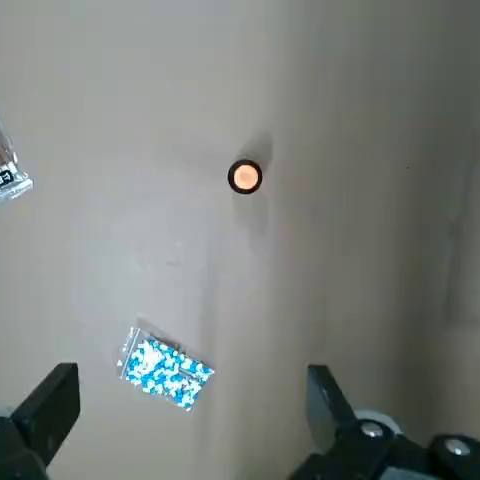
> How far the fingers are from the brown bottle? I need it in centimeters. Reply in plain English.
34.8 cm away.
